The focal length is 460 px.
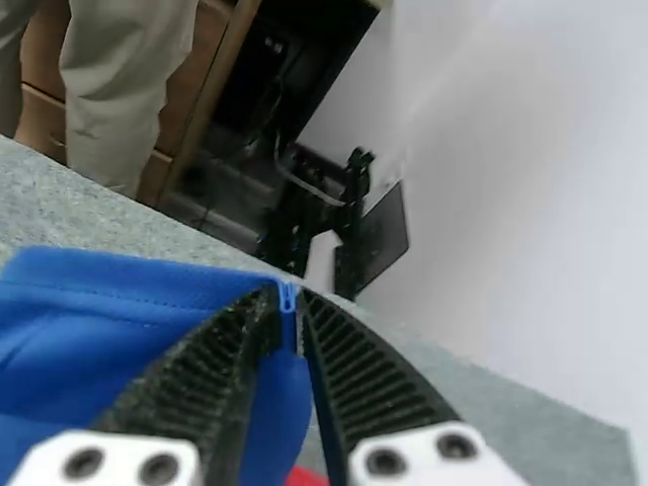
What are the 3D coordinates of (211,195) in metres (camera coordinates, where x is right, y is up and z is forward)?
(-0.311, 0.117, 1.329)

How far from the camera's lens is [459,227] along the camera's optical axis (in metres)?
0.932

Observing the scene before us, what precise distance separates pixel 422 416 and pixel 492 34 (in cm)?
130.8

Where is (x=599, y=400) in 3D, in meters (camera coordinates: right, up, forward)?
(0.327, -0.191, 0.536)

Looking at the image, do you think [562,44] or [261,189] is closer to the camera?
[562,44]

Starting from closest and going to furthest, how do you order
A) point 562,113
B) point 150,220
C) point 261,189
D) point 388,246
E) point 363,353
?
point 363,353
point 150,220
point 562,113
point 388,246
point 261,189

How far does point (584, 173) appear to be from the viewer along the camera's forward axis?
2.368ft

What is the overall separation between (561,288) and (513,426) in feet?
1.001

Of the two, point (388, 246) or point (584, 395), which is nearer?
point (584, 395)

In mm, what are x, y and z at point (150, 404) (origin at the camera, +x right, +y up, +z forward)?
(-32, -32, 87)

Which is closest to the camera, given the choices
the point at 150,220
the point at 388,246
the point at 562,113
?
the point at 150,220

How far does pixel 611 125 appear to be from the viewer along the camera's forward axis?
0.723 meters

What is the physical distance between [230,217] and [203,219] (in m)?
0.084

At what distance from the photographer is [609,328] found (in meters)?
0.567

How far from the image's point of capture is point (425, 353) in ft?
1.387

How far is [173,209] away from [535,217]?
2.892ft

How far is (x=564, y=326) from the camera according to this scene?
61.9 cm

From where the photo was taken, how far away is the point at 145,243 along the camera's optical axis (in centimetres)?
35.6

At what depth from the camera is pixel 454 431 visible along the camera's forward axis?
0.078 meters

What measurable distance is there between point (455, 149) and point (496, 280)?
43.7 cm

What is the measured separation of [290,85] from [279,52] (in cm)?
10.3

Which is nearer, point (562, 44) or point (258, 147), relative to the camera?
point (562, 44)

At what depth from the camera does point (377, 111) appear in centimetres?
140.9
